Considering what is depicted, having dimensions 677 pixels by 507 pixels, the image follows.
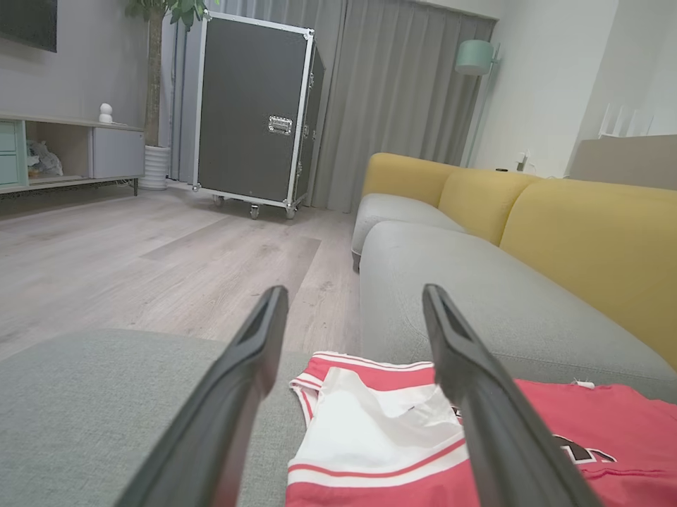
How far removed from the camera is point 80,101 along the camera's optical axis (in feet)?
7.89

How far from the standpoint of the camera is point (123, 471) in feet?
0.71

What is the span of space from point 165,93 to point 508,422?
3890 mm

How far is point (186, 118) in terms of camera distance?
3.42m

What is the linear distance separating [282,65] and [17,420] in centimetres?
248.1

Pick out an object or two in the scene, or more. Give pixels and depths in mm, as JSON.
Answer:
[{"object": "wooden floor", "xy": [112, 260], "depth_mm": 1456}, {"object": "black wheeled case", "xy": [250, 105], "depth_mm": 2387}]

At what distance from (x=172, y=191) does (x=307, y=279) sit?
2.09 meters

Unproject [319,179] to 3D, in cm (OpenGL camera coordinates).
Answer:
(-19.1, 75.9, -360.2)

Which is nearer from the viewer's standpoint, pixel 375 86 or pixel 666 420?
pixel 666 420

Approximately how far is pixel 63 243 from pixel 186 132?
2296mm

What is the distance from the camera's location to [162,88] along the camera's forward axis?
313.5 centimetres

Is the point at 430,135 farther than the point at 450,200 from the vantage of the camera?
Yes

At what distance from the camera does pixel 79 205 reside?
84.30 inches

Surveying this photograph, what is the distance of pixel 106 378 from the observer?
12.08 inches

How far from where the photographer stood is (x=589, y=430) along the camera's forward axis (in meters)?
0.32

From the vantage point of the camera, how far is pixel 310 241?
2.27 meters

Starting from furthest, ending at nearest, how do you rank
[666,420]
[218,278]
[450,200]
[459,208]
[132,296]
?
[450,200] → [459,208] → [218,278] → [132,296] → [666,420]

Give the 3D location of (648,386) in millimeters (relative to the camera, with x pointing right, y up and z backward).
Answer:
(543, -234, -554)
